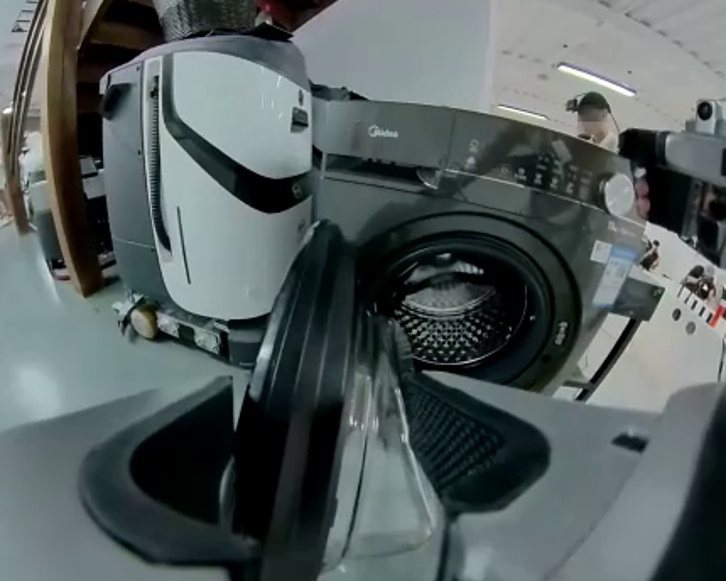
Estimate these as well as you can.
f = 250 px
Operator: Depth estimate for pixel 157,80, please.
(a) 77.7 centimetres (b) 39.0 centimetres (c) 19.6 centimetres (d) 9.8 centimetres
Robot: (b) 39.0 centimetres
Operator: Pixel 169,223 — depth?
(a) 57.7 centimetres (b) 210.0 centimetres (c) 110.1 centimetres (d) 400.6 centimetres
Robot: (a) 57.7 centimetres
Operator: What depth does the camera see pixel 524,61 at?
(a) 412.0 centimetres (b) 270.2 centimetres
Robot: (b) 270.2 centimetres
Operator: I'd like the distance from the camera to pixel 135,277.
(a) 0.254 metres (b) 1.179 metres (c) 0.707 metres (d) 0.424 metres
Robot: (c) 0.707 metres
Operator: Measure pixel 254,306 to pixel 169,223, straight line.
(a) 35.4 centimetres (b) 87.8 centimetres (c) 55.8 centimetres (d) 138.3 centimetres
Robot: (a) 35.4 centimetres
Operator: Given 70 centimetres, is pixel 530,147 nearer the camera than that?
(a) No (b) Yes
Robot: (b) Yes
